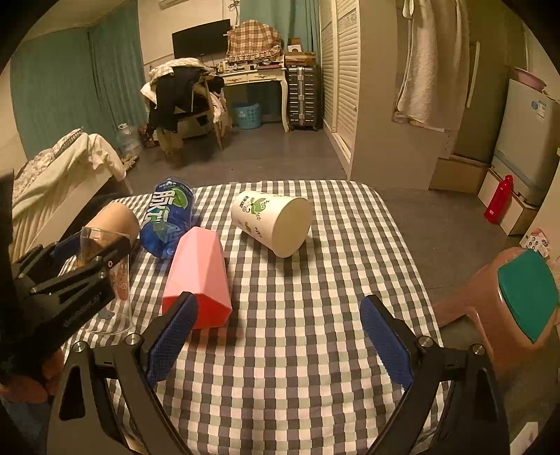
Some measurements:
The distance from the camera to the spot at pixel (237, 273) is 246 millimeters.
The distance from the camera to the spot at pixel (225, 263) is 258 millimeters.
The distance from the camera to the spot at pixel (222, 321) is 190 millimeters.
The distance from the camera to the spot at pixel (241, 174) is 1512 millimeters.
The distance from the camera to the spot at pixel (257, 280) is 238 millimeters.
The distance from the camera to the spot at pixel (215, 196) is 361 millimeters.
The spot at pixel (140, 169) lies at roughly 1816 millimeters from the camera.
